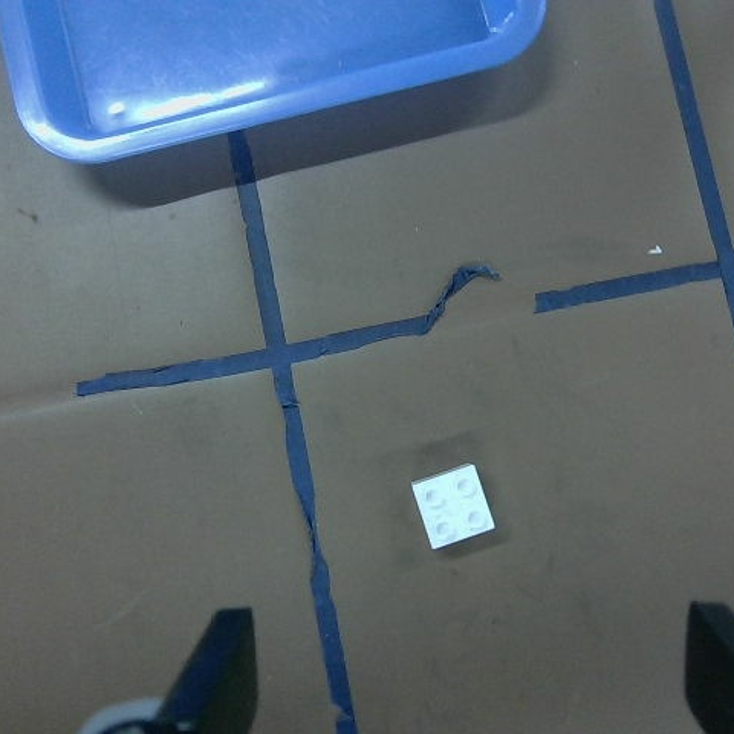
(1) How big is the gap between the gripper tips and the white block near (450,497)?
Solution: Estimated at 0.174m.
